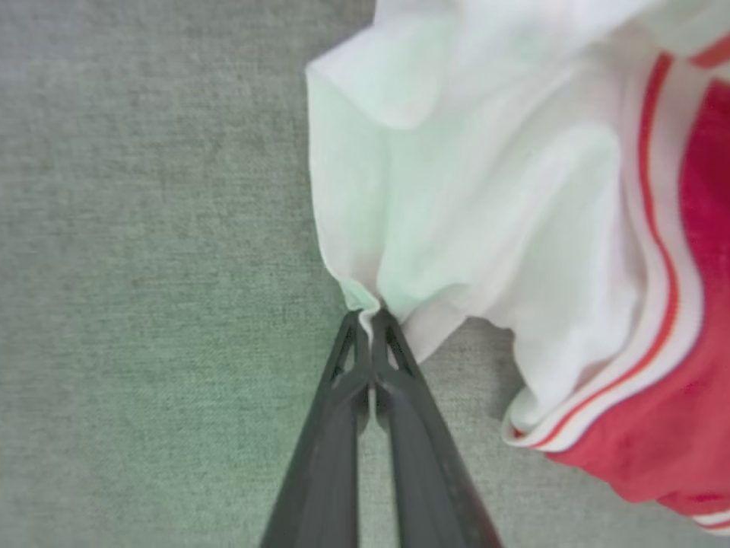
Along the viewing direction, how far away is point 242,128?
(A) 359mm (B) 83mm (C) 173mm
B
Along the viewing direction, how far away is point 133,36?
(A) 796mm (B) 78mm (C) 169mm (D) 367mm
B
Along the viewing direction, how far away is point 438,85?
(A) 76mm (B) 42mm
A
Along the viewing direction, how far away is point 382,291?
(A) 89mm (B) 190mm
A
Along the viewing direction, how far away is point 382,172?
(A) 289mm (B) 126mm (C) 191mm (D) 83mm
D
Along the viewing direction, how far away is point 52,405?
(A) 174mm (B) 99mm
B
